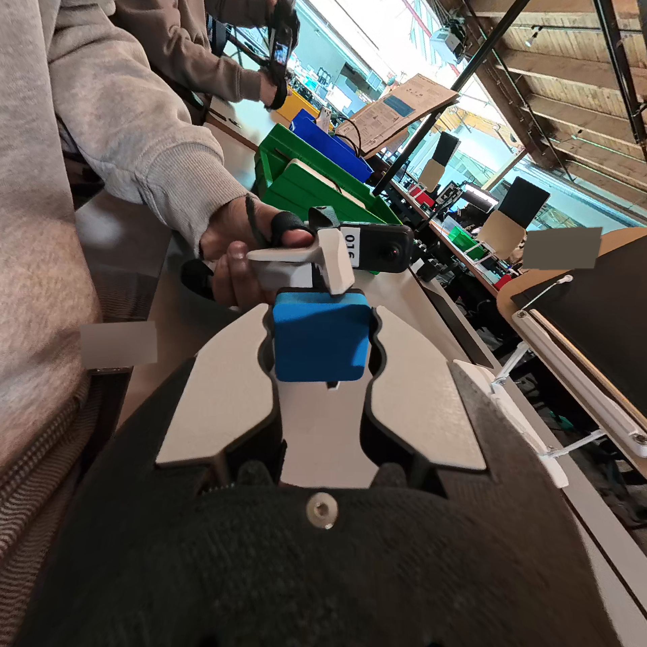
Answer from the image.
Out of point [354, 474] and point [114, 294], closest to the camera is point [354, 474].
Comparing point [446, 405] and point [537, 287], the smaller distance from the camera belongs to point [446, 405].
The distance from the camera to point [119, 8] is 612 mm.
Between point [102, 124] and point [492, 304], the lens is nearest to point [102, 124].
